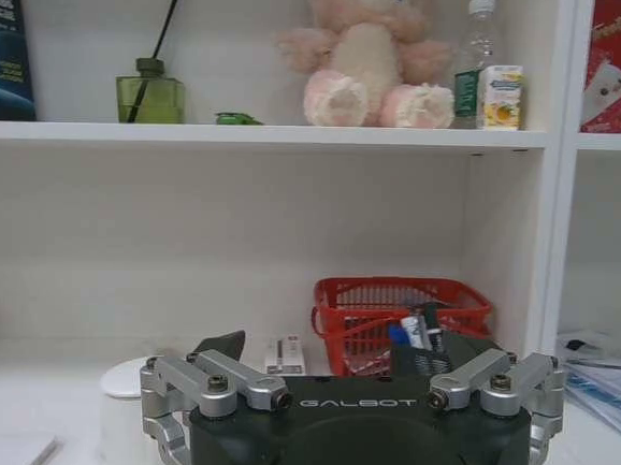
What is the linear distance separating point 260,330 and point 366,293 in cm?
19.4

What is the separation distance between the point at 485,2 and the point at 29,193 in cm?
73.0

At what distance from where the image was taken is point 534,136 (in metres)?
0.455

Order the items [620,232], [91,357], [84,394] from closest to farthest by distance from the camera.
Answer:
[84,394] → [91,357] → [620,232]

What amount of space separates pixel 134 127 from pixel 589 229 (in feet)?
2.358

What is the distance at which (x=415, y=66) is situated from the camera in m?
0.575

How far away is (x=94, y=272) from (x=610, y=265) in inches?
34.94

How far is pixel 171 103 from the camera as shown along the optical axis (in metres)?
0.631

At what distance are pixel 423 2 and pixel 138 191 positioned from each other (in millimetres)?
521

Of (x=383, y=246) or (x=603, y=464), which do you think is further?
(x=383, y=246)

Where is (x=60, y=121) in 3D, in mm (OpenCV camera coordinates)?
(-382, -169, 654)

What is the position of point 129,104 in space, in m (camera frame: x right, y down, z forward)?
(-0.269, -0.190, 0.636)

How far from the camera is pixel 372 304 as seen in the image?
705 mm

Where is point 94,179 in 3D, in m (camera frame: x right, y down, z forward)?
(-0.348, -0.084, 0.686)

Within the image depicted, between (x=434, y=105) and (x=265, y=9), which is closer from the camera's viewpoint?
(x=434, y=105)

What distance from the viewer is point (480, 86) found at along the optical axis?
51.2cm

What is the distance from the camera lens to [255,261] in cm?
70.7

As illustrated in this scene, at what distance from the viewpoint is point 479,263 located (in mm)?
628

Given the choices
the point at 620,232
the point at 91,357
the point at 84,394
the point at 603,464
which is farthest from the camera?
the point at 620,232

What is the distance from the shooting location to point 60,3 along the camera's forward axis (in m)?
0.649

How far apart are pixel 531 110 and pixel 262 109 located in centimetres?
38.7

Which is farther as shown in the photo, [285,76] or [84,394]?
[285,76]

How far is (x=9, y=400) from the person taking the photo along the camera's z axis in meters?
0.531
